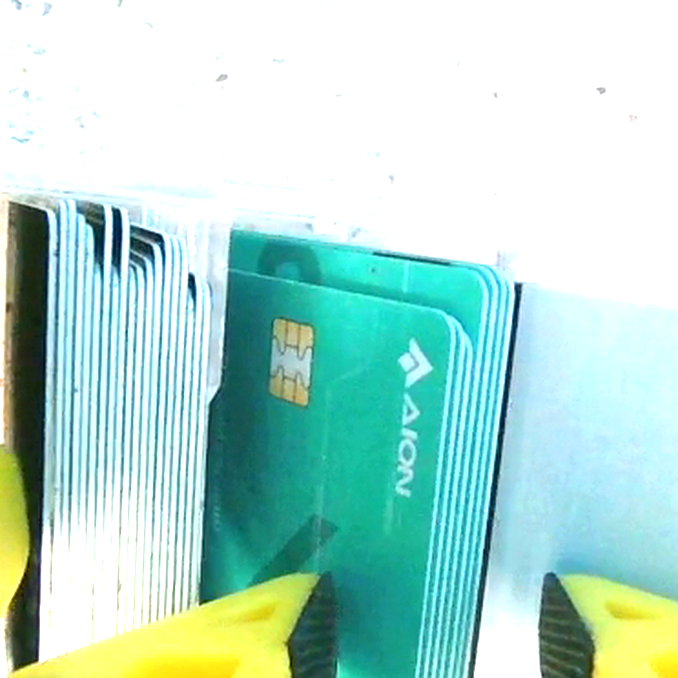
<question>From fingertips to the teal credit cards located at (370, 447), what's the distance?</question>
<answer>The gap between the jaw tips and the teal credit cards located at (370, 447) is about 25 millimeters.</answer>
